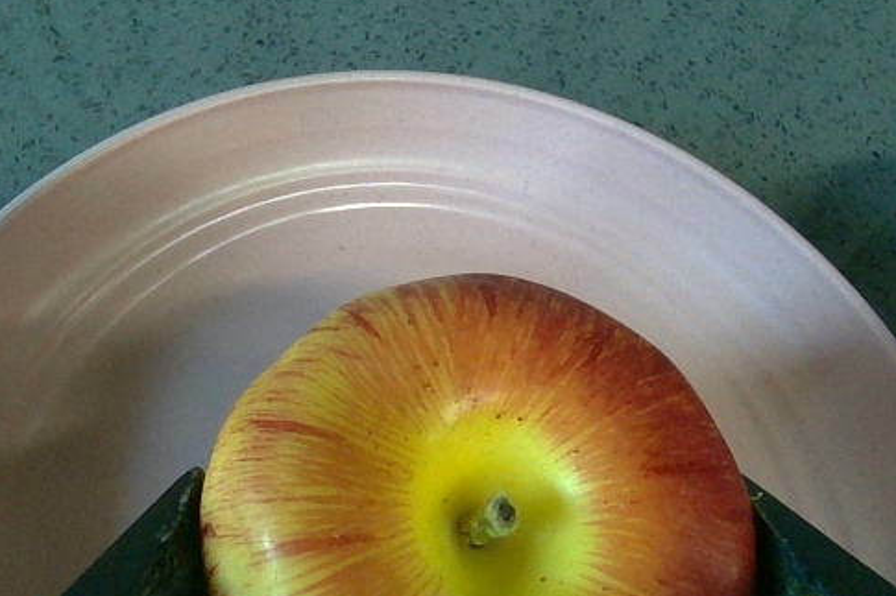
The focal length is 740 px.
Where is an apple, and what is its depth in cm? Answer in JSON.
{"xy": [477, 524], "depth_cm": 8.0}
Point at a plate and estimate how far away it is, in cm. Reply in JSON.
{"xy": [67, 368], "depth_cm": 14.2}
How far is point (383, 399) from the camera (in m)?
0.084
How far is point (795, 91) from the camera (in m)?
0.215
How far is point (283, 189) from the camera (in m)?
0.161
